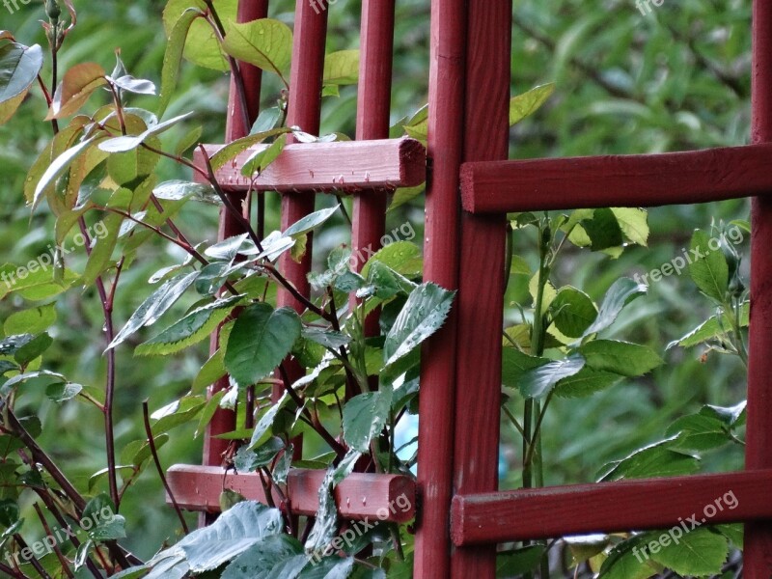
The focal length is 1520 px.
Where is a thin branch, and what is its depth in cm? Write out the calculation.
Location: (160, 467)
Edge pixels: (142, 402), (185, 534)
Span in the image = √((185 − 142)² + (534 − 402)²) = 139 px
True span ≈ 9.6 cm
Distance = focal length × true span ÷ span in the image = 1520 × 9.6 ÷ 139 = 105.0 cm
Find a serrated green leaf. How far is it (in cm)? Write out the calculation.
Location: (230, 536)
Edge pixels: (156, 556), (280, 510)
Span in the image = √((280 − 156)² + (556 − 510)²) = 132 px
True span ≈ 8.5 cm
Distance = focal length × true span ÷ span in the image = 1520 × 8.5 ÷ 132 = 97.9 cm
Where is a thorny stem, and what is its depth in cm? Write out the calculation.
Location: (110, 371)
Edge pixels: (81, 217), (116, 507)
Span in the image = √((116 − 81)² + (507 − 217)²) = 292 px
True span ≈ 21.2 cm
Distance = focal length × true span ÷ span in the image = 1520 × 21.2 ÷ 292 = 110.4 cm
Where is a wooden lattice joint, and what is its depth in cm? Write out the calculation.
Location: (298, 491)
Edge pixels: (169, 483), (414, 499)
Span in the image = √((414 − 169)² + (499 − 483)²) = 246 px
True span ≈ 16.6 cm
Distance = focal length × true span ÷ span in the image = 1520 × 16.6 ÷ 246 = 102.6 cm
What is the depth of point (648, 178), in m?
0.984
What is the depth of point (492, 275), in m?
0.978
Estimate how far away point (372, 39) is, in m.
1.074
